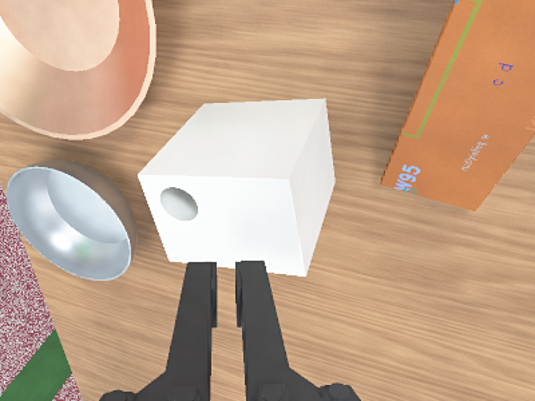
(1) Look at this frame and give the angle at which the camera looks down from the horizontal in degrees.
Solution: 48°
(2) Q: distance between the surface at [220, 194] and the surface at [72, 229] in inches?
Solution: 8in
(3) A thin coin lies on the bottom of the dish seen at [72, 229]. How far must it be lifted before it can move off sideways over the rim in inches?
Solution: 1in
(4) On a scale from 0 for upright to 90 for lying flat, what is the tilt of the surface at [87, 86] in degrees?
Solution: 60°
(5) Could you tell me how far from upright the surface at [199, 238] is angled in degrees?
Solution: 90°
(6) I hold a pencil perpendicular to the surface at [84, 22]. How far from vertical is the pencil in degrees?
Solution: 0°
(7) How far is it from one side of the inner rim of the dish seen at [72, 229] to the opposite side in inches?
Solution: 4in
